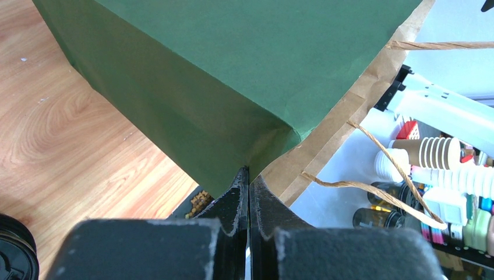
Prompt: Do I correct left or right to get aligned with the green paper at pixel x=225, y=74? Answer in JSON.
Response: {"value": "left"}

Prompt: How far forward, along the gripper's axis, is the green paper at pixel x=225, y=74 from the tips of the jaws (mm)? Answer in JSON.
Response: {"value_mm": 13}

